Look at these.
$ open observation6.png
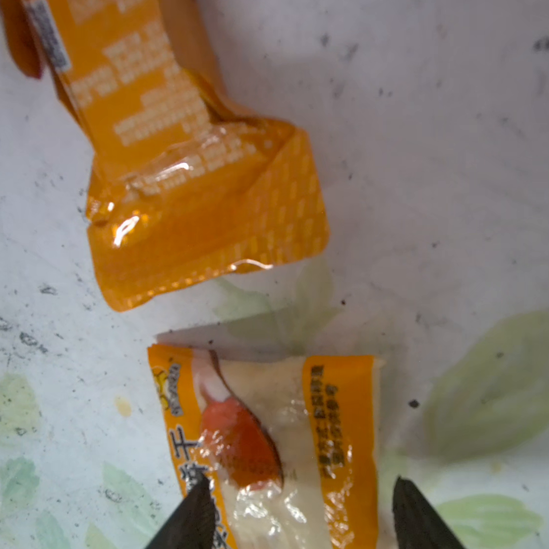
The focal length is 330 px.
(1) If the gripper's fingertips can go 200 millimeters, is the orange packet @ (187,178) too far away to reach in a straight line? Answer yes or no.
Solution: no
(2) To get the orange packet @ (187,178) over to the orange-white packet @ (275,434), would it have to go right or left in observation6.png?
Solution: right
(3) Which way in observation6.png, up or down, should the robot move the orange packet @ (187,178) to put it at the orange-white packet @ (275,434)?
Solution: down
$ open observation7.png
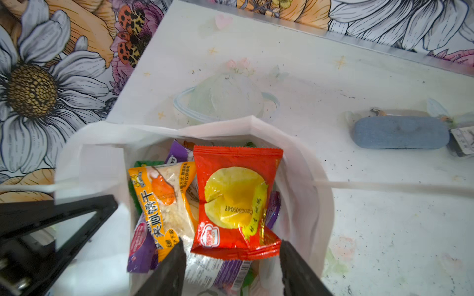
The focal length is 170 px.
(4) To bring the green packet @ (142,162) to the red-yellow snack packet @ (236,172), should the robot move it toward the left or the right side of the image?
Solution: right
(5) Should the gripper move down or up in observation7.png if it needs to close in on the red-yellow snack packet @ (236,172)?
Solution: up
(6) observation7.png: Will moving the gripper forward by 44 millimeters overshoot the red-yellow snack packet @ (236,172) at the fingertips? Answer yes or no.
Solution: no
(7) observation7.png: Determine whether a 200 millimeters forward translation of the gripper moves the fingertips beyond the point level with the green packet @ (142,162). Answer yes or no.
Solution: yes
